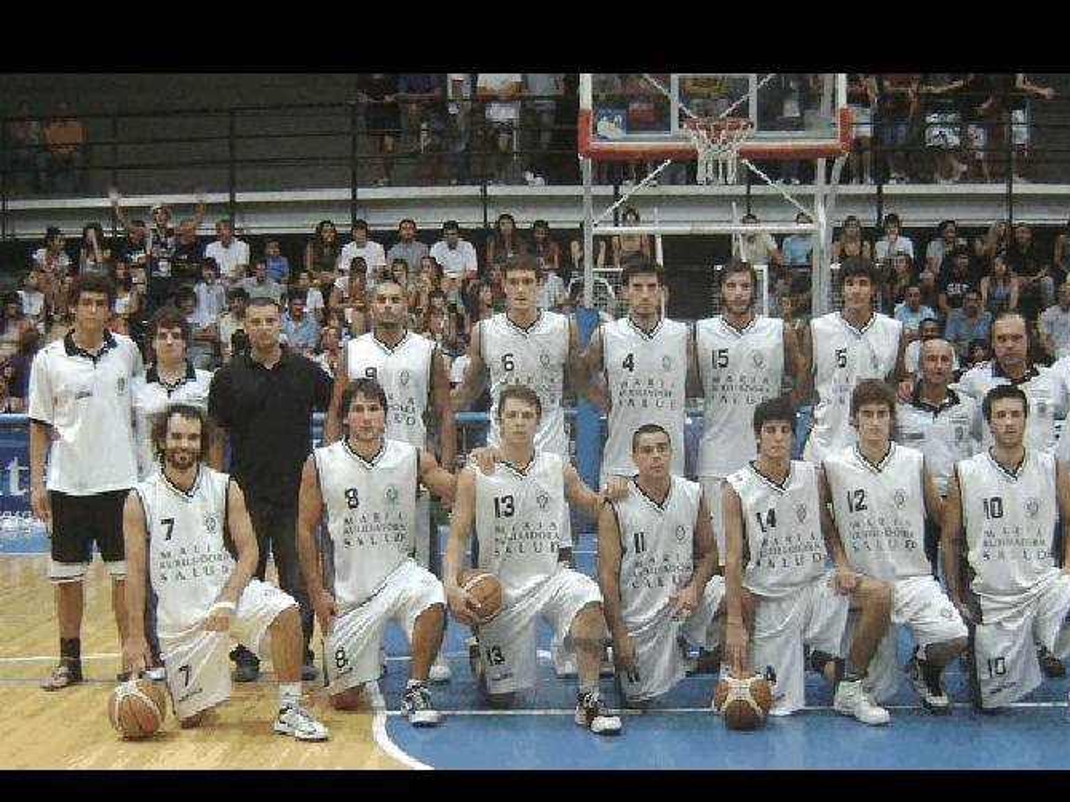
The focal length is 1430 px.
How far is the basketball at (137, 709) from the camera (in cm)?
625.8
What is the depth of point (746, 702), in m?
6.426
